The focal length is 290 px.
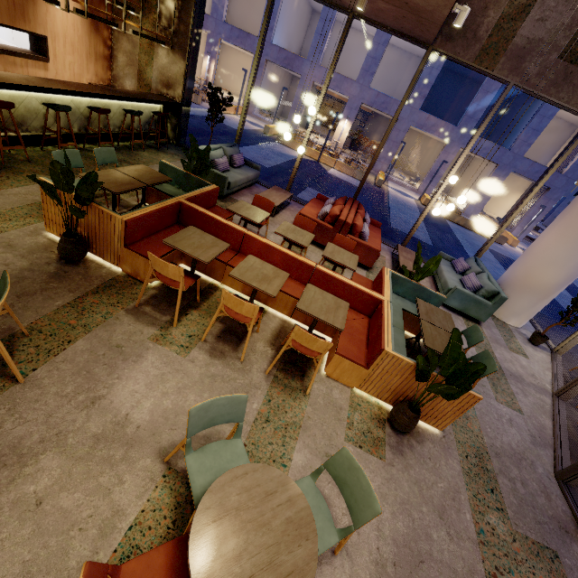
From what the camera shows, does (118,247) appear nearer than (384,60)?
Yes

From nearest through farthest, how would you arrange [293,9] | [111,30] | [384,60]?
[111,30], [293,9], [384,60]

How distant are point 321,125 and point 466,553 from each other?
3151 centimetres

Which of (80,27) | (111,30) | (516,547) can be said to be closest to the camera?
(516,547)

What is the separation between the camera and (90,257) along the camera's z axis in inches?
158

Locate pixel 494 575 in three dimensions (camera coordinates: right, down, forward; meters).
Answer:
(1.90, 2.65, 2.67)

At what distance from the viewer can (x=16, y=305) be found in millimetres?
3068

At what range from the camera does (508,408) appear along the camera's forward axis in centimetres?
471

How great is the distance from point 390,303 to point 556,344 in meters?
6.54

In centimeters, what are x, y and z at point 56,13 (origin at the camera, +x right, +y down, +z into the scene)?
(-560, -662, 695)

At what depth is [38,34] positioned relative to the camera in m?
6.77

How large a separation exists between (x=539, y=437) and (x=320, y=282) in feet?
13.5

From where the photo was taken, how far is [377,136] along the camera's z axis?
95.5ft

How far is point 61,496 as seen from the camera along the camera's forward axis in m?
2.06

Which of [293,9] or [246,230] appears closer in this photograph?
[246,230]

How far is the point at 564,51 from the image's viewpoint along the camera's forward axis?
6.08 meters

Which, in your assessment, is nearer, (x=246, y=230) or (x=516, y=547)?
(x=516, y=547)

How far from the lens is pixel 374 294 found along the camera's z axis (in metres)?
4.40

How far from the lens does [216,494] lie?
1737 millimetres

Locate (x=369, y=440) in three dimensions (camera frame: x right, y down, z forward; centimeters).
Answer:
(93, 174, 332)

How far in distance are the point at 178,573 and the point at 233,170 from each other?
7963 mm

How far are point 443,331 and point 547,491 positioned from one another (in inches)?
88.6

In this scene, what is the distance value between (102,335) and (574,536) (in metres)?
5.77
